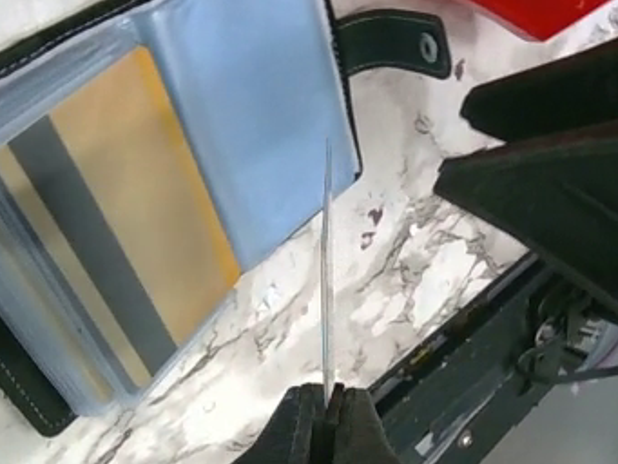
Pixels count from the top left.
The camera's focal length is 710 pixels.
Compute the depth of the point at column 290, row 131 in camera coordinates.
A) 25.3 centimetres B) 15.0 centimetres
A)

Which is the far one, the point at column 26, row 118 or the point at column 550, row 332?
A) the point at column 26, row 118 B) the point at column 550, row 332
B)

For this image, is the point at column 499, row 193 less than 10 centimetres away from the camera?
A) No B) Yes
A)

